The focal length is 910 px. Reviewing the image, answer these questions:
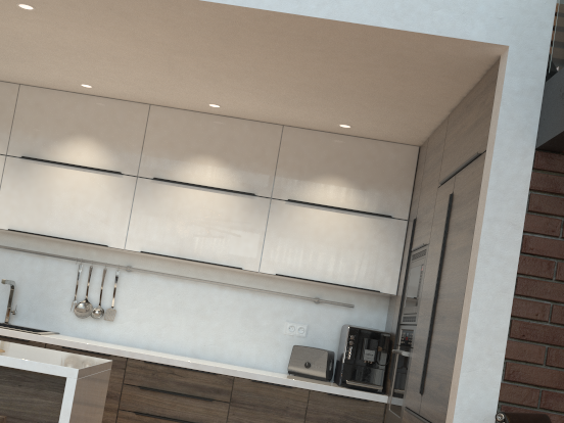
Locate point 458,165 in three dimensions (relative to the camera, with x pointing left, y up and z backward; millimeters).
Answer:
(-827, 217, -4358)

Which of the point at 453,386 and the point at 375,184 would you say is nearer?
the point at 453,386

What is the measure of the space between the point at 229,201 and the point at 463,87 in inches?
73.3

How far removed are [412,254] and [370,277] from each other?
435 millimetres

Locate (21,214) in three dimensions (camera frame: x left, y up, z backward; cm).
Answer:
(166, -1, -567)

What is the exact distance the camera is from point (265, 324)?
5933 mm

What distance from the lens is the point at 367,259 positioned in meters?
5.68

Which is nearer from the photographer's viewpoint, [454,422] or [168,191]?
[454,422]

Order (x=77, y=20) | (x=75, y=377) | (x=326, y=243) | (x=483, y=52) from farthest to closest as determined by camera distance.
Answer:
1. (x=326, y=243)
2. (x=77, y=20)
3. (x=483, y=52)
4. (x=75, y=377)

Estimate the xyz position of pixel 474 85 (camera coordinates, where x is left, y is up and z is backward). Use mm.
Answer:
(-889, 583, -4305)

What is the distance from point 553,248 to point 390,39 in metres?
1.08

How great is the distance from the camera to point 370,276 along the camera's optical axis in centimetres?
567

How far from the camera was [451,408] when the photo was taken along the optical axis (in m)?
3.60

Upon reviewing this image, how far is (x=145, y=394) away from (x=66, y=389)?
182 centimetres

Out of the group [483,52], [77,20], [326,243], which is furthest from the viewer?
[326,243]

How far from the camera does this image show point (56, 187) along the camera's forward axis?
5.70 m

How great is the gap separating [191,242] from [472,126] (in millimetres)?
2146

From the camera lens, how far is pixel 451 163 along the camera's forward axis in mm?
4556

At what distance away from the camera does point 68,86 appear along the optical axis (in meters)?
5.63

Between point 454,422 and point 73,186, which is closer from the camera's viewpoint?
point 454,422

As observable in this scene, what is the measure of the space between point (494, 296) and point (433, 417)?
0.66 m

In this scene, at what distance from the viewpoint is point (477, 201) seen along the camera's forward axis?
3.78 meters

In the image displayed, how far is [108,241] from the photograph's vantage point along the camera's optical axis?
5662mm
